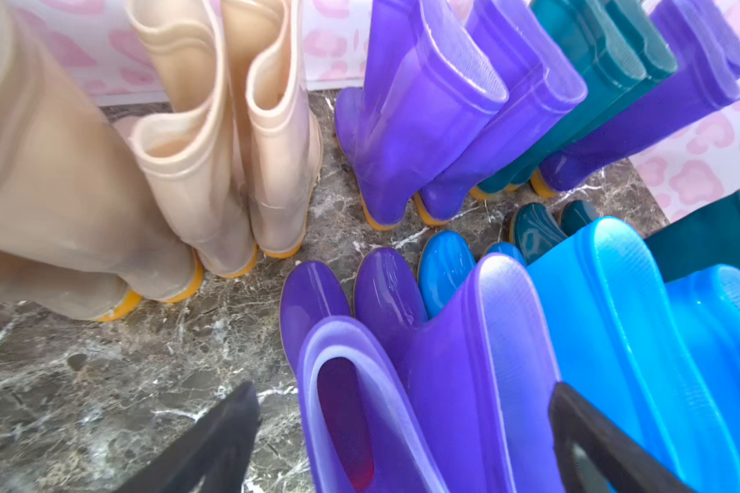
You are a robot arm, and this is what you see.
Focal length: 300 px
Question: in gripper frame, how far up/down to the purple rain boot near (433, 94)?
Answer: Up: 7.2 cm

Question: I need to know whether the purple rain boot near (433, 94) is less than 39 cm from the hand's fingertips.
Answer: Yes

